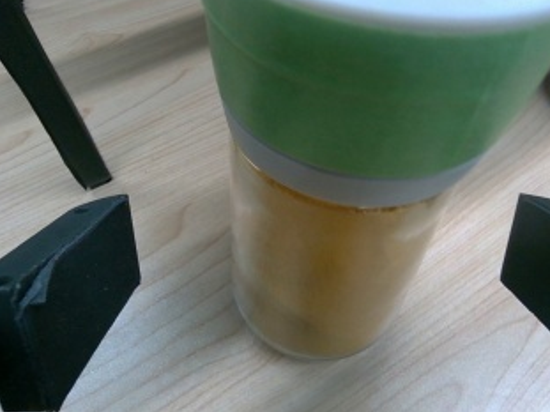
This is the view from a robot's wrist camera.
1. Measure the straight-line distance from the spot at pixel (124,122) to the spot at pixel (140,368). (Unit: centimetres) No need to be exact.
Approx. 12 cm
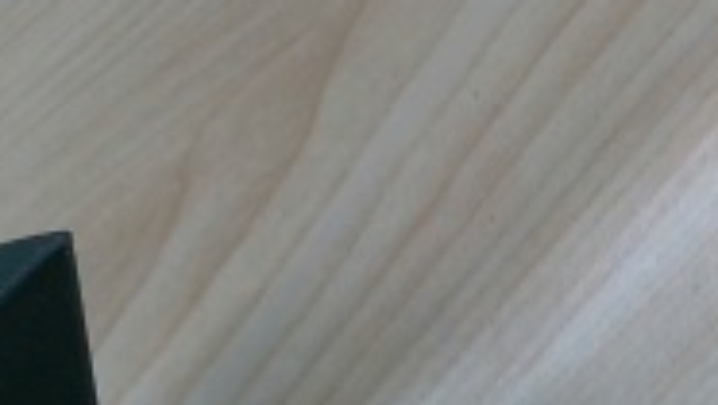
2. Measure the straight-line distance from the spot at pixel (607,252) to the spot at pixel (179,391). (Unit: centimetres) No need to be exact.
Approx. 9 cm
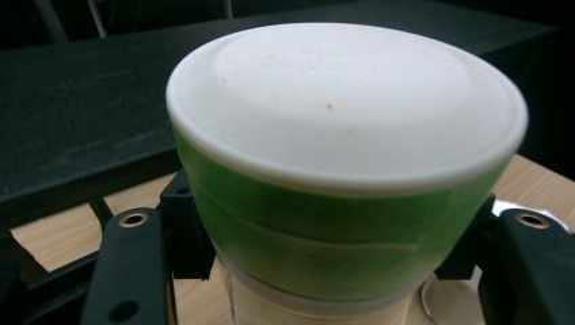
3. Measure the straight-line distance from the white domed lid at (346,168) to the spot at pixel (148,12). (Unit: centimetres) No need to be exact.
Approx. 208 cm
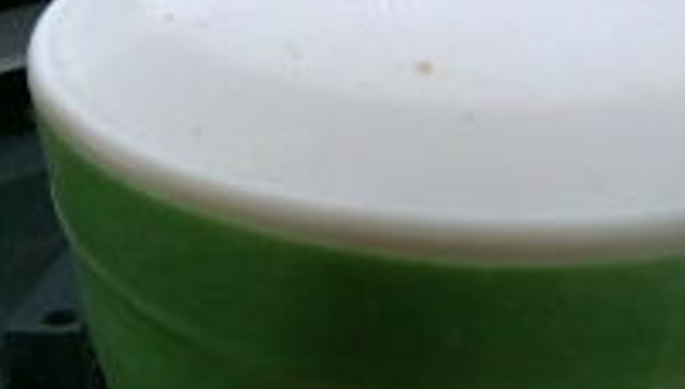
4. Measure the straight-line distance from the jar at (454,230) to the spot at pixel (383,22). (Unit: centimetres) No need to be exact.
Approx. 3 cm
